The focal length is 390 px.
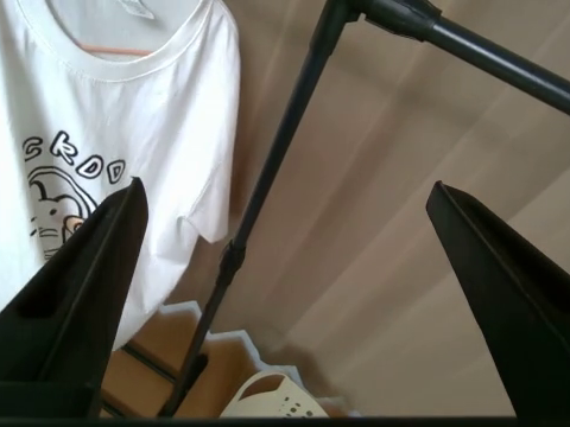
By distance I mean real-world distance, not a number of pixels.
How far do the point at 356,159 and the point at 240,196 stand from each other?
0.305 metres

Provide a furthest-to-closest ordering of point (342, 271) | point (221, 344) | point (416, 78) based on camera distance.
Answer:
point (221, 344) → point (342, 271) → point (416, 78)

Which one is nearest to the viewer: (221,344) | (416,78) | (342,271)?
(416,78)

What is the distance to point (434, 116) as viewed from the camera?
2.003ft

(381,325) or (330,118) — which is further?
(381,325)

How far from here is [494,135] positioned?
593 mm

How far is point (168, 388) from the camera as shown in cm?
111.9

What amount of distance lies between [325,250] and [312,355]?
0.461 metres

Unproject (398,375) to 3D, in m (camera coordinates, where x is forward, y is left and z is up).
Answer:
(1.076, -0.312, -0.449)

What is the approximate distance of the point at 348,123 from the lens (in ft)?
2.235

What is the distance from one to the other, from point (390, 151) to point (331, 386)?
34.60 inches

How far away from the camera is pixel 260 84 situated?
0.707 meters

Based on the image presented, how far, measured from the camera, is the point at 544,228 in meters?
0.649

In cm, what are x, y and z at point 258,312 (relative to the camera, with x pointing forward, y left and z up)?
(117.3, 8.4, -30.5)

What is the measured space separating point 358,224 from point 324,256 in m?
0.139

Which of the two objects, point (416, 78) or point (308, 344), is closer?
point (416, 78)

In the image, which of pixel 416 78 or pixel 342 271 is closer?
pixel 416 78

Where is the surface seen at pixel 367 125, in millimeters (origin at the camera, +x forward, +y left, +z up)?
(666, -140, 151)

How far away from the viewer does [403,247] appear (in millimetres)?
794

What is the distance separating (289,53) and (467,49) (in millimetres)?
410

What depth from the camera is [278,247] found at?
95.2 centimetres

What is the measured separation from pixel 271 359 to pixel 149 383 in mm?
409

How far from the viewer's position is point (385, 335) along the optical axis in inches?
38.90
